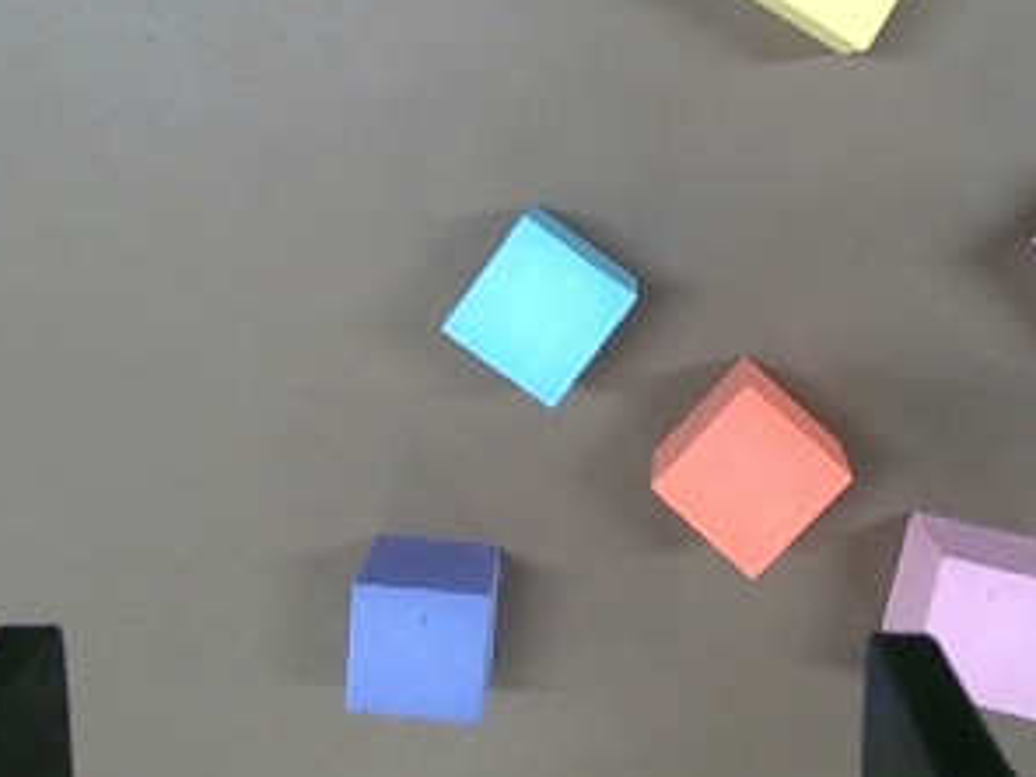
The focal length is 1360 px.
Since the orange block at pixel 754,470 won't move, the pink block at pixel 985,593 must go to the left in the image to meet it.
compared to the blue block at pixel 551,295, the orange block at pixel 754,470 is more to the right in this shot.
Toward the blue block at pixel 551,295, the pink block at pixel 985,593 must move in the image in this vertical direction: up.
